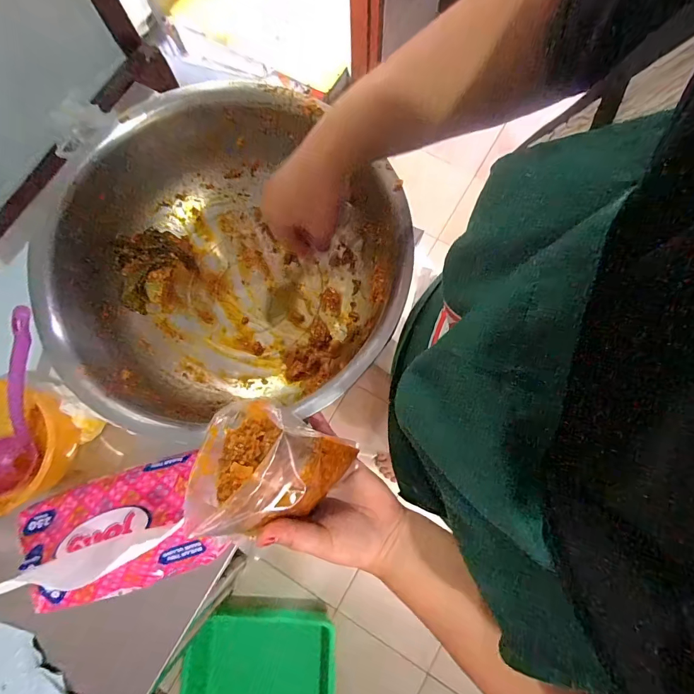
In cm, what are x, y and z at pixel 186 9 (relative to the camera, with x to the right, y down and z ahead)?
(-64.6, -135.7, 155.5)

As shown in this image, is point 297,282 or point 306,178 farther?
point 297,282

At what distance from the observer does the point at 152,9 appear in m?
1.535

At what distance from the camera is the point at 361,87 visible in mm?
288

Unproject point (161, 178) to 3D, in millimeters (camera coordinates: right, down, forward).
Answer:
(-236, -214, 490)

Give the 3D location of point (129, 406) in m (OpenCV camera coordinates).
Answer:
(-0.209, 0.057, 0.371)

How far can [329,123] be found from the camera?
1.003ft

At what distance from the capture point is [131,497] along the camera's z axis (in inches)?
15.05

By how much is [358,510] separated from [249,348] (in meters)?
0.259

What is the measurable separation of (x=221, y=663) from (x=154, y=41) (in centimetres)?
229.6

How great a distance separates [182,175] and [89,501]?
1.306ft

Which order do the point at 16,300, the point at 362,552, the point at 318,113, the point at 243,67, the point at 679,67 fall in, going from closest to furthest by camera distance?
the point at 679,67 < the point at 362,552 < the point at 318,113 < the point at 16,300 < the point at 243,67

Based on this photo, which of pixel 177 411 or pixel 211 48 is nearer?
pixel 177 411

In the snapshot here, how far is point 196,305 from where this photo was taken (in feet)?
1.682

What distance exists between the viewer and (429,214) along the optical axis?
4.434 ft

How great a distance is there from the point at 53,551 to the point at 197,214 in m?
0.418

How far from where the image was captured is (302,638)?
3.825 feet

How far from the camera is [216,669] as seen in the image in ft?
3.517

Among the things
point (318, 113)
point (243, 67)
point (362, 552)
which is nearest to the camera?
point (362, 552)

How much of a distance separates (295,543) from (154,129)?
0.464 metres

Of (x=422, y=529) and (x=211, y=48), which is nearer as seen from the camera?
(x=422, y=529)

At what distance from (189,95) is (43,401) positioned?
38.2 cm

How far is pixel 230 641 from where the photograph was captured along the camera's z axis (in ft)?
3.711
